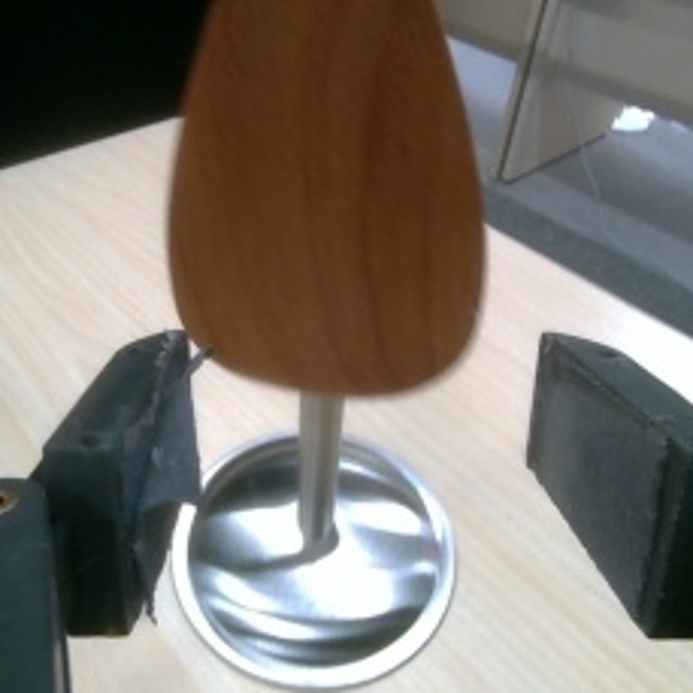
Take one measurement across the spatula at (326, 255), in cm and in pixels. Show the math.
Actual size: about 7.3 cm
Edge pixels: (170, 255), (482, 255)
Size in pixels = 482 - 170 = 312 px
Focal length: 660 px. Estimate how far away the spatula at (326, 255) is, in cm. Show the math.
Depth = focal length * actual size / size in pixels = 660 * 7.3 / 312 = 15.4 cm
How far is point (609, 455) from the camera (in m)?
0.082
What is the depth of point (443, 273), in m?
0.151
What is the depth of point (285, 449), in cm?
38.6
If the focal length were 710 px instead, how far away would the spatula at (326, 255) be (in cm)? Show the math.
Depth = focal length * actual size / size in pixels = 710 * 7.3 / 312 = 16.6 cm
